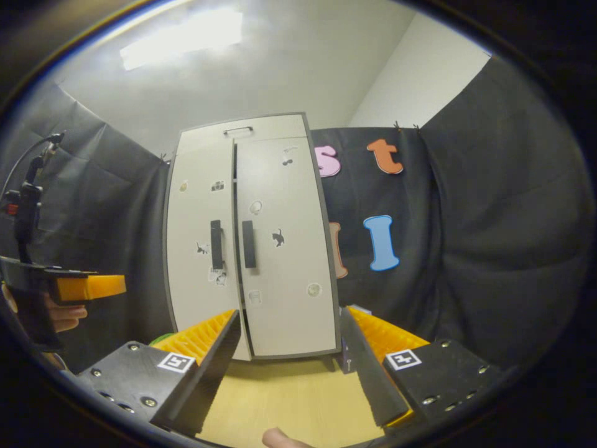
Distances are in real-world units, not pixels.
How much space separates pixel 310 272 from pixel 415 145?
1.156 m

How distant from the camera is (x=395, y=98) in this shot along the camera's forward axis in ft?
4.184

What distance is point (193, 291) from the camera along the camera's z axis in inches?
19.36

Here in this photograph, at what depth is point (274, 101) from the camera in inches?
74.19

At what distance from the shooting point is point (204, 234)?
53.4 centimetres

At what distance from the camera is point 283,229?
1.841 feet

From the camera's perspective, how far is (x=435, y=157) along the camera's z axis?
962 mm

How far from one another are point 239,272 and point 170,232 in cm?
27.3

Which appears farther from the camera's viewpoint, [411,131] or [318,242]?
[411,131]

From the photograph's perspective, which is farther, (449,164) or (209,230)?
(449,164)

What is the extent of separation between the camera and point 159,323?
33.94 inches

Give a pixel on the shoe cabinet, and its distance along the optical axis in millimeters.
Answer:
(254,239), 546 millimeters

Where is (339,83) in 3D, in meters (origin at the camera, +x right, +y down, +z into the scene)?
(0.478, -1.778, 1.637)

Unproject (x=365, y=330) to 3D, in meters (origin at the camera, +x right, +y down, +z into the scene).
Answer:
(0.044, 0.077, 0.105)

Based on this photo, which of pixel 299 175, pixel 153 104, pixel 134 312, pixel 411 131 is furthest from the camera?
pixel 153 104

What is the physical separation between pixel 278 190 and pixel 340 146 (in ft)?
2.489

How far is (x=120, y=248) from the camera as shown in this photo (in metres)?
0.856

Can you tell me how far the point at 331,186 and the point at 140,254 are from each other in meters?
1.281
